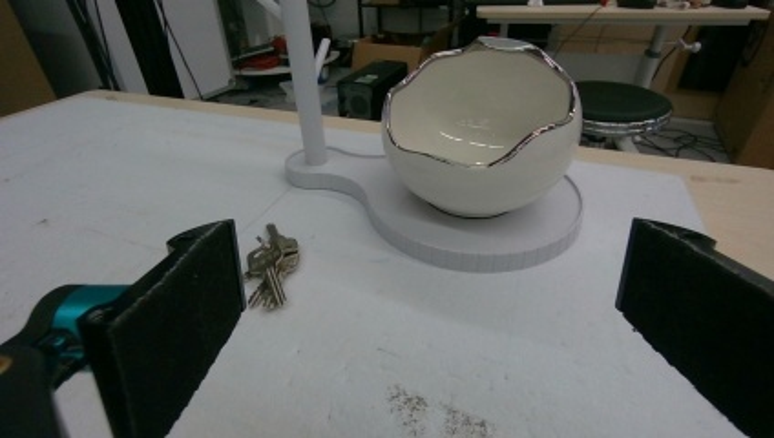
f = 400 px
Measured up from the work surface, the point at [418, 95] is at 8.2 cm.
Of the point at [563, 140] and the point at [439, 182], the point at [563, 140] is higher.
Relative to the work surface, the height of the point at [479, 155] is 3.3 cm.
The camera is 18.1 cm above the work surface.
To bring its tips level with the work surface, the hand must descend 11.1 cm.
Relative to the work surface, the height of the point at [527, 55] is 11.6 cm.
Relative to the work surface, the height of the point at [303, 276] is 0.0 cm.
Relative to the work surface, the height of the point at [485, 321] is 0.0 cm.
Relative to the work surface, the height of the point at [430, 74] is 9.6 cm.
